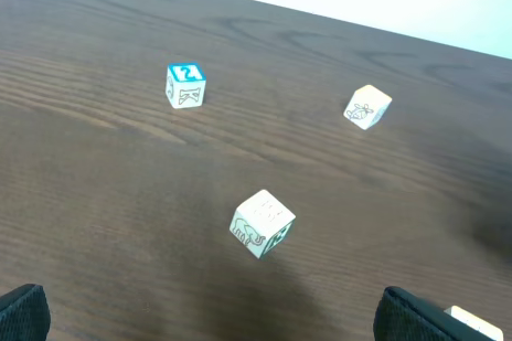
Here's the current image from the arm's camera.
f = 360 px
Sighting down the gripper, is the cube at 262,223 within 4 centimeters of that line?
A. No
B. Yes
A
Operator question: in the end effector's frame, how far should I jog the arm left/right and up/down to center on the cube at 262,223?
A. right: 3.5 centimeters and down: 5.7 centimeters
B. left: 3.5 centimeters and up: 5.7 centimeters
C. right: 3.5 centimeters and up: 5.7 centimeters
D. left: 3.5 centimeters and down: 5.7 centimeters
A
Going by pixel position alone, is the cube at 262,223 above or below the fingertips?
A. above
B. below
A
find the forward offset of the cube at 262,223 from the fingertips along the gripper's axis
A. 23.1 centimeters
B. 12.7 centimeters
B
